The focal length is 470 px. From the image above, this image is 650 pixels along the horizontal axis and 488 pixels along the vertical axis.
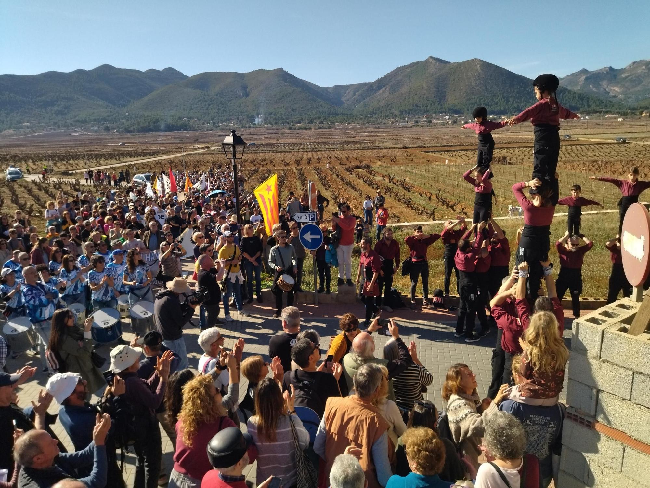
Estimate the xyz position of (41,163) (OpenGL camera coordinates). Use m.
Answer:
(-37.36, 10.65, -61.75)

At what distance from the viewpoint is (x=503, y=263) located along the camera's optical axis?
26.5 ft

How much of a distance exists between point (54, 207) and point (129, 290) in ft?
31.1

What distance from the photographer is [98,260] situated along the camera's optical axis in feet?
25.9

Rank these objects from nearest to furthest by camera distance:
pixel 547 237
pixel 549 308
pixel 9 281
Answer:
pixel 549 308 → pixel 547 237 → pixel 9 281

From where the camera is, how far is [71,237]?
1113 cm

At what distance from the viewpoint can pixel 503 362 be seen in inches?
223

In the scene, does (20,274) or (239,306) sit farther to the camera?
(239,306)

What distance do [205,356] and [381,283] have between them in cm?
512

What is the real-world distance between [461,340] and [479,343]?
0.31 meters

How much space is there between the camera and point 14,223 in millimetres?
12297

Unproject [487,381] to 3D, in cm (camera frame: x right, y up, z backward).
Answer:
(227, -192, -655)

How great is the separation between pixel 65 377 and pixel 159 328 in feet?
7.78

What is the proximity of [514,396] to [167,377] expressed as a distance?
10.2 feet

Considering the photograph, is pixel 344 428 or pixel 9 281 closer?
pixel 344 428

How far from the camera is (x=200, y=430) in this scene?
3.41 m

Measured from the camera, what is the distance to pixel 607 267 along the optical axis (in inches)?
496

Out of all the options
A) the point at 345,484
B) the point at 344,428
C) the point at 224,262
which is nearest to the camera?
the point at 345,484

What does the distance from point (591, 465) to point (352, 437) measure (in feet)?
6.46

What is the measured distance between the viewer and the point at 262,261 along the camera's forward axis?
11.3 meters

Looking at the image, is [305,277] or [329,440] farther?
[305,277]

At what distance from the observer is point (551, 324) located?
3.85 m

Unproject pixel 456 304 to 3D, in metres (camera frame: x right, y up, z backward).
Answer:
(2.73, -1.26, -9.75)
